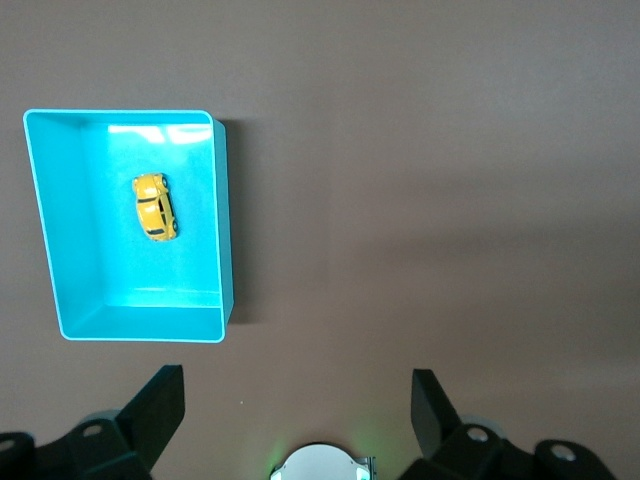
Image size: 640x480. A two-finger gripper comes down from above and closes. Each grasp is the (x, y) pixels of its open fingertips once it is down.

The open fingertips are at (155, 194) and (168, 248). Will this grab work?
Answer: No

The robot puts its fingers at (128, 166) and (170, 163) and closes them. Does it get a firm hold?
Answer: No

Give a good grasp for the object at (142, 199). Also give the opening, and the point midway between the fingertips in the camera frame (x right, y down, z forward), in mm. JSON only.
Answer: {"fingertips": [[133, 213], [185, 211]], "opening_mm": 82, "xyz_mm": [-258, -50, 608]}

